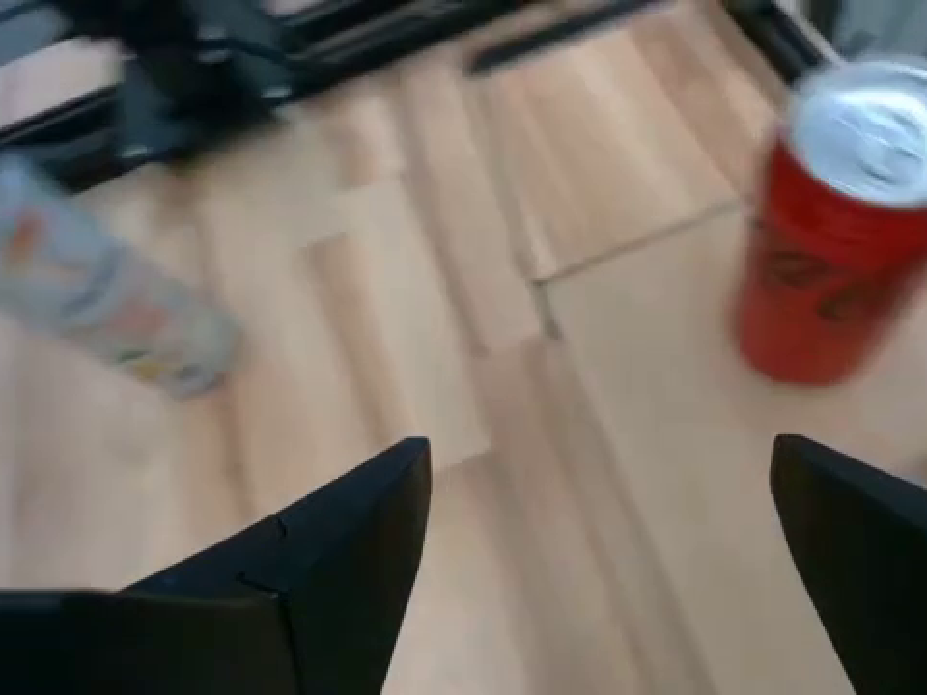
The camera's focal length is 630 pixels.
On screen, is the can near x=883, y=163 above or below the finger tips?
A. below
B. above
B
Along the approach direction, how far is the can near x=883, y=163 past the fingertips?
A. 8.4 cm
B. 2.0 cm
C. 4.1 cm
A
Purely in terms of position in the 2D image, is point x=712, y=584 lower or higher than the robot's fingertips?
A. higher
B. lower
B
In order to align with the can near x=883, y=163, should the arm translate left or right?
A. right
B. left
A
